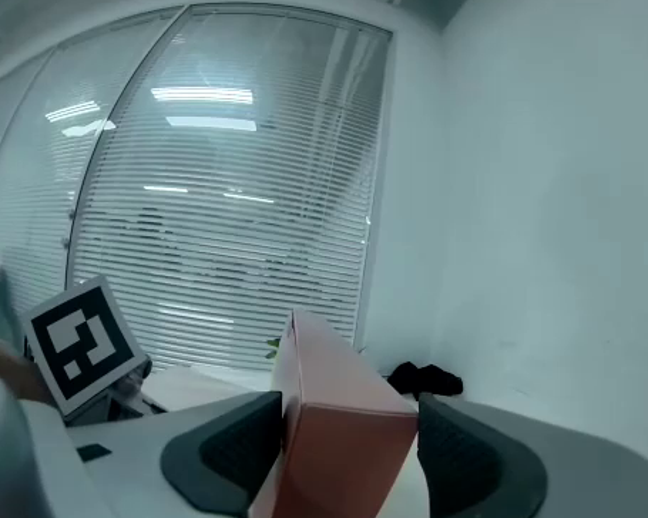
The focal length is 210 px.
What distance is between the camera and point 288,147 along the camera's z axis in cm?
72.4

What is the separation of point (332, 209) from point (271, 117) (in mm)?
413

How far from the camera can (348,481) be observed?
6.1cm

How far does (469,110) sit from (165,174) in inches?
44.38

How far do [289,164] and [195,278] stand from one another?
0.478m

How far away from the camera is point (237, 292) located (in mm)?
651

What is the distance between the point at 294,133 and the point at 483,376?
98.1cm

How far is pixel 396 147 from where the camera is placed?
74.2 cm

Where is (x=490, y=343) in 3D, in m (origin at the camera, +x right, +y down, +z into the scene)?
(0.445, 0.219, 0.449)

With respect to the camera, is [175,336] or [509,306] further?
[175,336]

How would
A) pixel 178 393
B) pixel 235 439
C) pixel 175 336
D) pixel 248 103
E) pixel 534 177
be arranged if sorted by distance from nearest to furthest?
pixel 235 439 < pixel 178 393 < pixel 534 177 < pixel 175 336 < pixel 248 103

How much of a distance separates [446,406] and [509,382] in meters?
0.550

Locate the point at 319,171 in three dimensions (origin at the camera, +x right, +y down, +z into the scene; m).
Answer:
(-0.018, -0.304, 0.735)

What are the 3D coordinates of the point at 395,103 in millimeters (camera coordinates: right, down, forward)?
(272, -647, 770)

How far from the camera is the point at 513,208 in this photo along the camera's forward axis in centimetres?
45.5

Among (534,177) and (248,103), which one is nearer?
(534,177)

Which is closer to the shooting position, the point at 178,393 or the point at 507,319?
the point at 178,393

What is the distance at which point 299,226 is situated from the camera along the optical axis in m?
0.705

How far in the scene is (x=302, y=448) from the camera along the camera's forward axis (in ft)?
0.198

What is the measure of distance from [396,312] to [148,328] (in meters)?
0.824

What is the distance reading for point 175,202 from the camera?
64.5cm

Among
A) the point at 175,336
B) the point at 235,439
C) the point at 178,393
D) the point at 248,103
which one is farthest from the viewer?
the point at 248,103

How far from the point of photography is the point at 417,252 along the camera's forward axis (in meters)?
0.707
